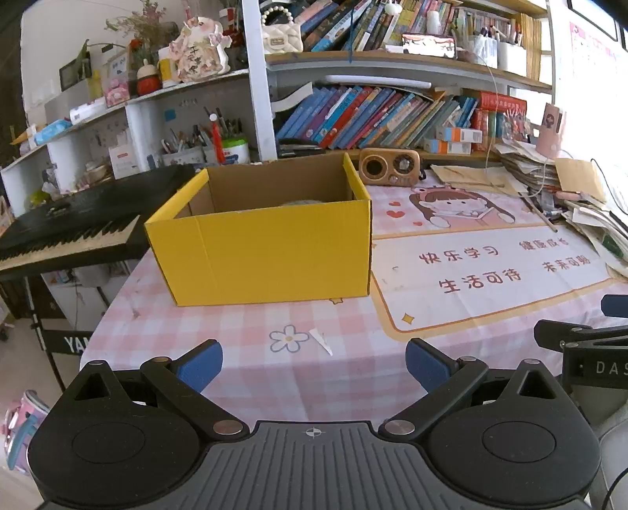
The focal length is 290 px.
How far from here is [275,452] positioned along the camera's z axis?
52mm

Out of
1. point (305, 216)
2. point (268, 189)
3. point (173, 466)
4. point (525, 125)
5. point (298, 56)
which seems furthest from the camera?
point (525, 125)

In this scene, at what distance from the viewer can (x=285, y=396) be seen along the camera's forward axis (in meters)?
0.29

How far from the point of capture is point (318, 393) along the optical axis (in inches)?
11.33

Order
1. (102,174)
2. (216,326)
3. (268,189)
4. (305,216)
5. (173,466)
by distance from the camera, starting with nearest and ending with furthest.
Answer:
(173,466)
(305,216)
(216,326)
(268,189)
(102,174)

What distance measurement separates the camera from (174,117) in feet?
2.84

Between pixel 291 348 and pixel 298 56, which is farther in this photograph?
pixel 298 56

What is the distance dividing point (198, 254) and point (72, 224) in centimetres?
62.6

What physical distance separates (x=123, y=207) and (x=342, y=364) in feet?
2.11

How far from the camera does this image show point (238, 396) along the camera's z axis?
28.9 cm

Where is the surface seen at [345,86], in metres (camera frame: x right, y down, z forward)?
(0.084, -0.515, 0.697)

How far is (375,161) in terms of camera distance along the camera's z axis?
1.969ft

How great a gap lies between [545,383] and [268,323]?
27.3cm

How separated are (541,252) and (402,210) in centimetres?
26.7

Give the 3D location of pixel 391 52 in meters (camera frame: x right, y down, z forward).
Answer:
(0.195, -0.563, 0.583)

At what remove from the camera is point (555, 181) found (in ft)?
1.82

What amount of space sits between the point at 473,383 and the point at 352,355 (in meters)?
0.20

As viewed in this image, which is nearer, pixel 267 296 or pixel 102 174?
pixel 267 296

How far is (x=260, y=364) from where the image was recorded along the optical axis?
265 mm

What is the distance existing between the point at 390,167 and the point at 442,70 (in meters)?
0.43

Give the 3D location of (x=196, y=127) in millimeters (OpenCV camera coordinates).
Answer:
(-397, -480, 838)

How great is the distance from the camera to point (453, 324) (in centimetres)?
28.4
